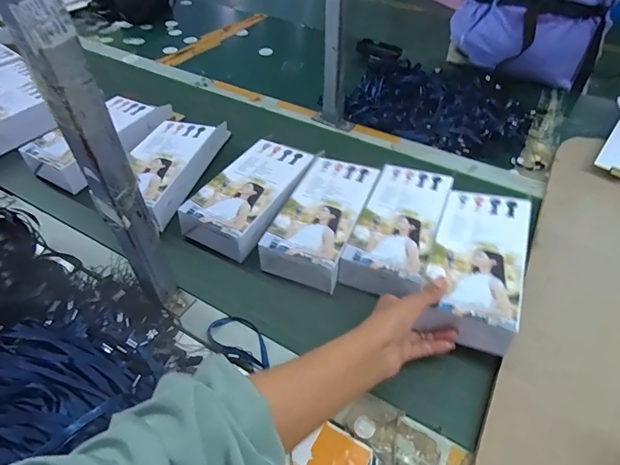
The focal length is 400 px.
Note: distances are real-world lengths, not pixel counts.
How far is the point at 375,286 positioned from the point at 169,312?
9.57 inches

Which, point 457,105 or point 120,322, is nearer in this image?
point 120,322

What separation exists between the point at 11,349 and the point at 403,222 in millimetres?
437

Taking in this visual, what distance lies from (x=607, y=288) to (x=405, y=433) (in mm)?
332

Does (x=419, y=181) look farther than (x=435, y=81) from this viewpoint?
No

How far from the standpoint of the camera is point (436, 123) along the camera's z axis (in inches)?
28.95

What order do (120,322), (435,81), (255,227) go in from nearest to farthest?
(120,322), (255,227), (435,81)

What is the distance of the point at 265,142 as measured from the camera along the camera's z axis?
619 millimetres

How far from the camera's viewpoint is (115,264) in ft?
1.72

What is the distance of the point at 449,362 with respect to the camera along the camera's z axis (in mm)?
437

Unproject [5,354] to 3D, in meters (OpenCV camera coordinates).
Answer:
(-0.286, 0.115, 0.387)

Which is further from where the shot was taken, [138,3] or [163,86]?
[138,3]

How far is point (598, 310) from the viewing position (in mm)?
501

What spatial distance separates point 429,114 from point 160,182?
0.50m

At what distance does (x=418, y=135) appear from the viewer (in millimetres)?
720

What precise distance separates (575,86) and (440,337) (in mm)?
739

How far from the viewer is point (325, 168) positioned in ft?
1.90

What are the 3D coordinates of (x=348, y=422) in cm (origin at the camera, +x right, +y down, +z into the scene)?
(3.8, 18.5, 39.4)

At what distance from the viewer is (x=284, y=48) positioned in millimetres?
992

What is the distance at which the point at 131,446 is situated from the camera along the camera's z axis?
23.3 cm

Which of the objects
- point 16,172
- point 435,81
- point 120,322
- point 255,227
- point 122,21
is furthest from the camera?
point 122,21

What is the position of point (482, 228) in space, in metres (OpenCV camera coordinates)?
(0.204, -0.004, 0.472)

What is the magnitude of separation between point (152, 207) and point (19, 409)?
26.8cm
